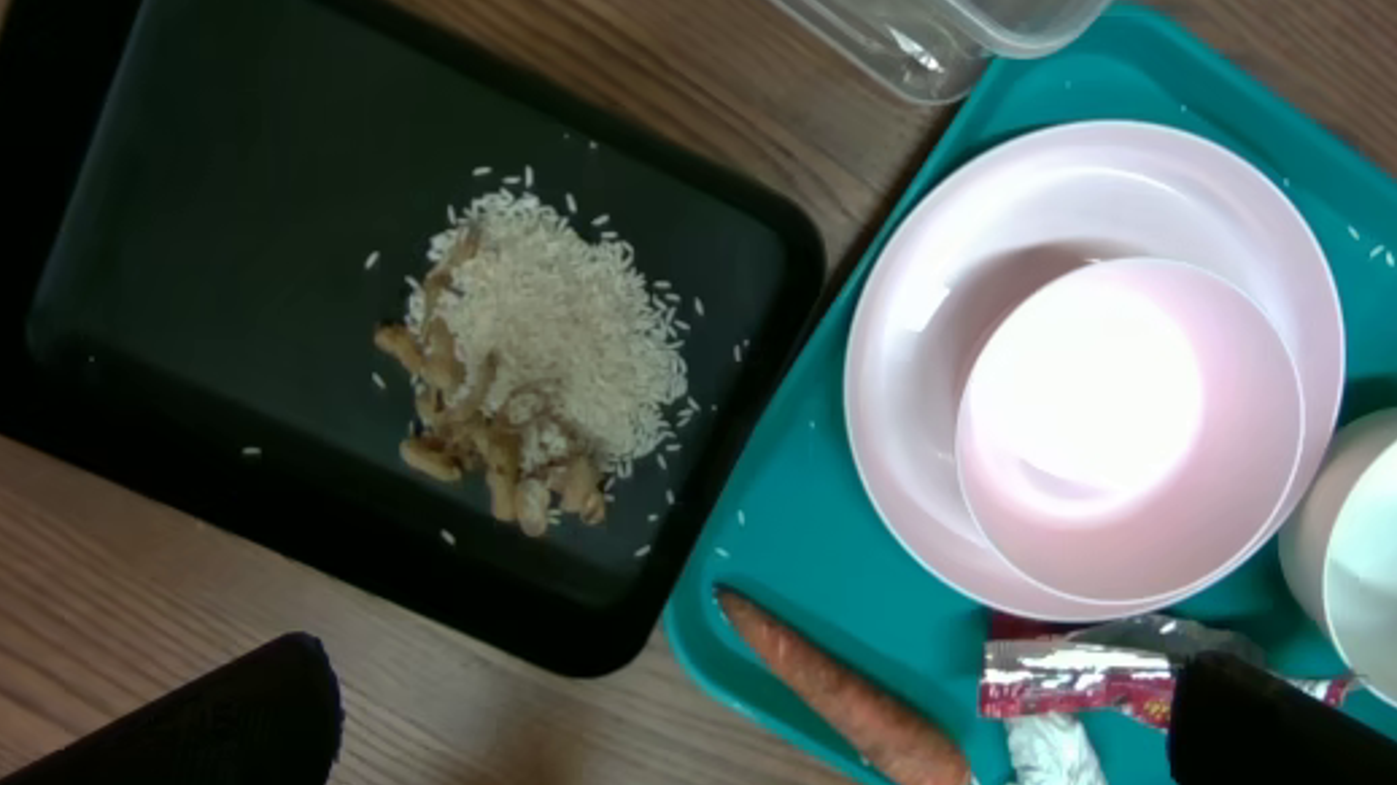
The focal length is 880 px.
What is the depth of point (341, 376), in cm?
33.2
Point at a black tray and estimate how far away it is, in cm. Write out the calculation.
Pixel: (235, 128)
Edge pixels: (245, 534), (457, 41)
Size in the image = sqrt((457 - 245)**2 + (534 - 41)**2) = 537 px
Physical size ~ 19.1 cm
Distance from the camera = focal length * physical size / size in the image = 880 * 19.1 / 537 = 31.3 cm
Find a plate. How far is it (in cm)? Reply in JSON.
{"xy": [1093, 192], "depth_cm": 31.7}
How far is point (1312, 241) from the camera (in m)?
0.32
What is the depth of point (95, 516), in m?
0.34
